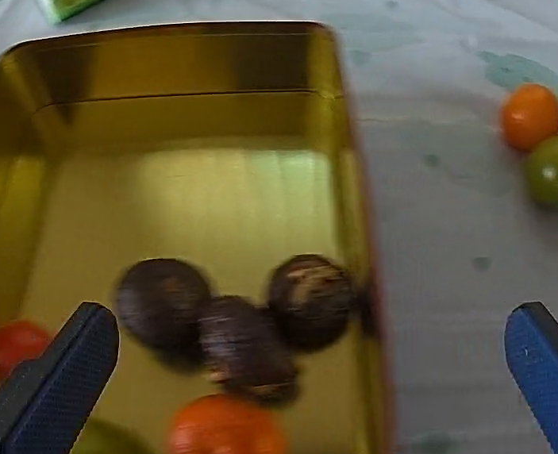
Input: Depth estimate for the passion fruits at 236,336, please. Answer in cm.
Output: 15.7 centimeters.
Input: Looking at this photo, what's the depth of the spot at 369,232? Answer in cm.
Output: 16.1 centimeters.
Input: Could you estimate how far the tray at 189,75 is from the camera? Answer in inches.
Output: 9.7 inches.
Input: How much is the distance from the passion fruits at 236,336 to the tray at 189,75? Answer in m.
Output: 0.149 meters.
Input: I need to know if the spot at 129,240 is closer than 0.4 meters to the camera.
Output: Yes.
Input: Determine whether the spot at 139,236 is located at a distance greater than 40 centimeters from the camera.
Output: No.
